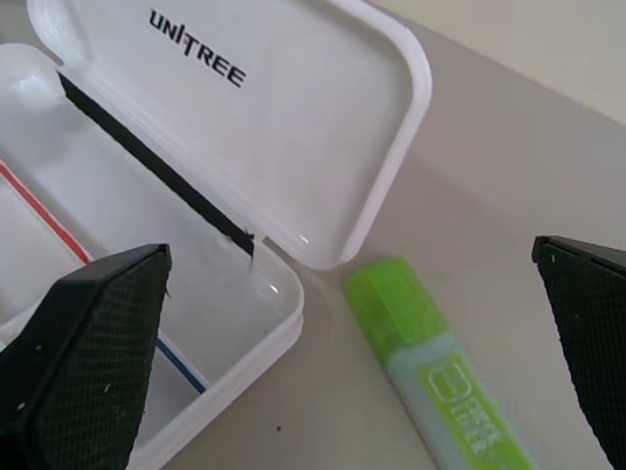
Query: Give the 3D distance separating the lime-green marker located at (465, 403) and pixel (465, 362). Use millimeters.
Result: 15
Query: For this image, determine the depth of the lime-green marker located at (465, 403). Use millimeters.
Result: 174
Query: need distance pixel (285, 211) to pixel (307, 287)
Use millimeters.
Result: 33
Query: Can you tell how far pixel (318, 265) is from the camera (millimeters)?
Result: 188
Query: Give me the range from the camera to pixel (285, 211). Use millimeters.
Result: 194
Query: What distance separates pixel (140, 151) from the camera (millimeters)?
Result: 231
